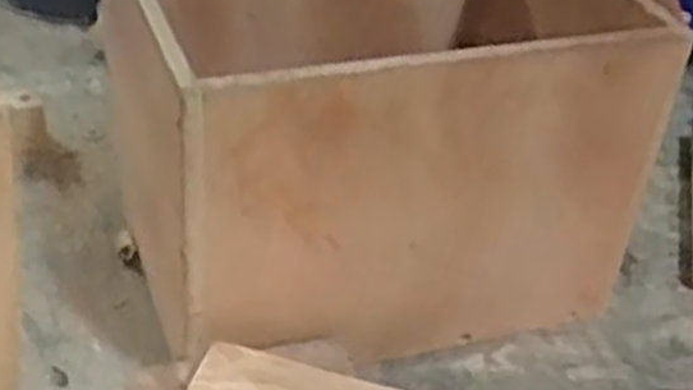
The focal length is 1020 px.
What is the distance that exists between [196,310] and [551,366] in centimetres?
26.6

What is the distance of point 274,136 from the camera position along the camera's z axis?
1.841 feet

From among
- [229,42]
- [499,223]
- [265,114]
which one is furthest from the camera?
[229,42]

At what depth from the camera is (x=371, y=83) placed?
21.86 inches

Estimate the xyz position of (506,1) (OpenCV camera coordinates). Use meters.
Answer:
(0.143, -0.172, 0.919)

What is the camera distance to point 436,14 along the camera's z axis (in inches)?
36.21

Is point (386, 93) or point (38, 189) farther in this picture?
point (38, 189)

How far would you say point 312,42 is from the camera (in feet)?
2.846

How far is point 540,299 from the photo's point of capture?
743mm

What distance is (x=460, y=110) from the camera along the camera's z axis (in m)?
0.600

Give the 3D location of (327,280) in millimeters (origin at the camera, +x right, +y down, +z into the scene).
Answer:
(-12, 55, 654)

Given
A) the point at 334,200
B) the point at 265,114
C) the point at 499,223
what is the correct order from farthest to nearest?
the point at 499,223
the point at 334,200
the point at 265,114

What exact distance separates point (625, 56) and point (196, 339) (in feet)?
1.052

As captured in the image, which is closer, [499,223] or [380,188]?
[380,188]

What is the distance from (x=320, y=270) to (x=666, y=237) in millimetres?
368

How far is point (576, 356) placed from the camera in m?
0.740

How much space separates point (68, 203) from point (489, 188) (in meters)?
0.381

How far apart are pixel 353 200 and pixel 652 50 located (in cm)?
21.5

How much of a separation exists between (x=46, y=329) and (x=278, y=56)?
11.92 inches

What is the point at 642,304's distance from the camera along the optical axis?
0.795 meters

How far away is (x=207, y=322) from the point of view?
24.89 inches

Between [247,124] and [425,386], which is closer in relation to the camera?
[247,124]

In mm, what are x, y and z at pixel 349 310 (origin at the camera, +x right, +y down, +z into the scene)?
(2, 77, 676)
